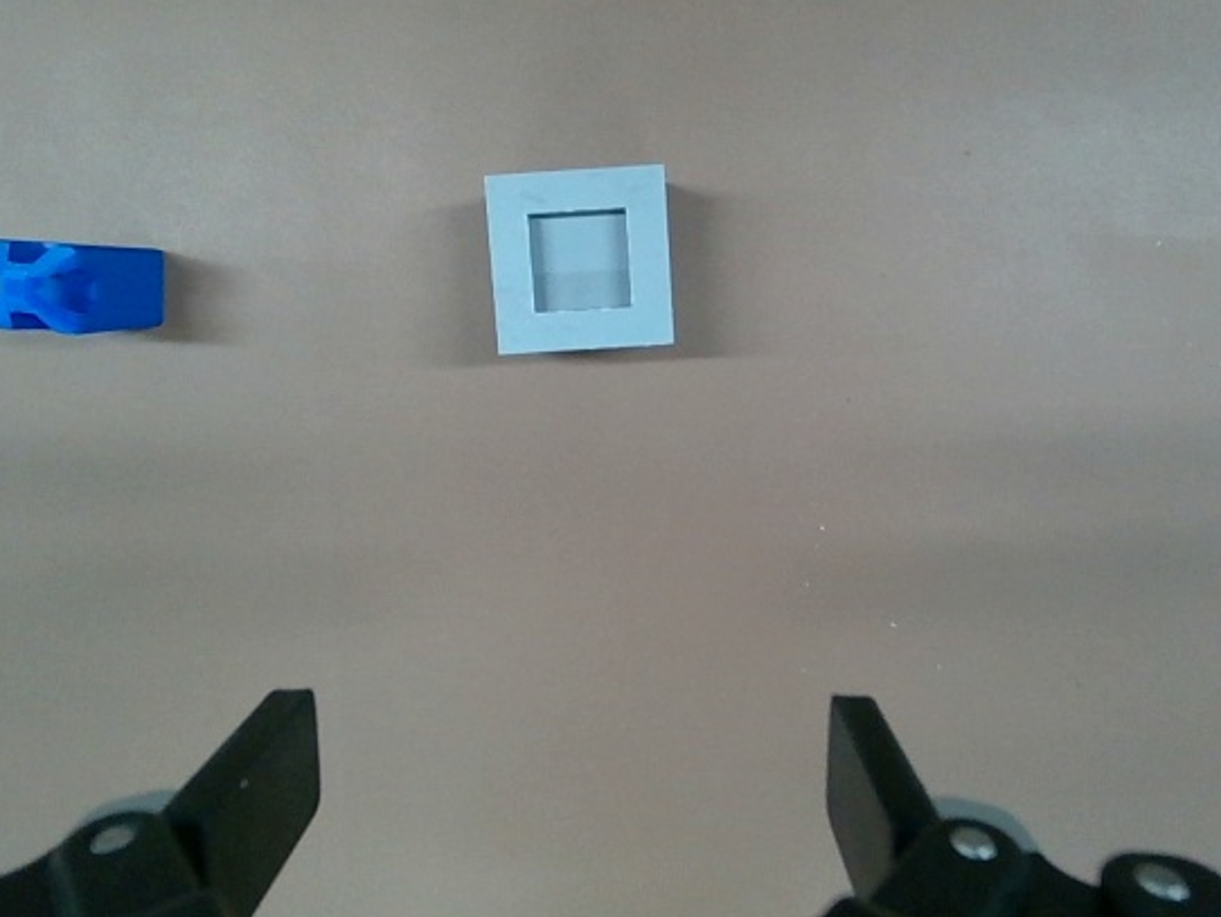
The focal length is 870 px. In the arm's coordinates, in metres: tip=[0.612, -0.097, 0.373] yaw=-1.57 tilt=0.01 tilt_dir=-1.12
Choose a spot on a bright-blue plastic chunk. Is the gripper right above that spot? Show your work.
Bright-blue plastic chunk: pixel (55, 287)
Where the gripper would land: (624, 408)
Error right in the picture ≈ -0.285 m
Error up in the picture ≈ 0.079 m
Picture right, in the arm's axes = (cos(yaw), sin(yaw)) = (cos(-1.57), sin(-1.57)) = (0.001, -1.000)
Picture up, in the arm's axes = (-sin(yaw), cos(yaw)) = (1.000, 0.001)
Move = error right * picture right + error up * picture up = -0.285 * (0.001, -1.000) + 0.079 * (1.000, 0.001) = (0.079, 0.285) m
Target = tip + move = (0.612, -0.097) + (0.079, 0.285) = (0.691, 0.188) m
Distance to move = sqrt(0.079^2 + 0.285^2) = 0.296 m
Lined up (within 0.02 m)? 0.296 >= 0.02, so no
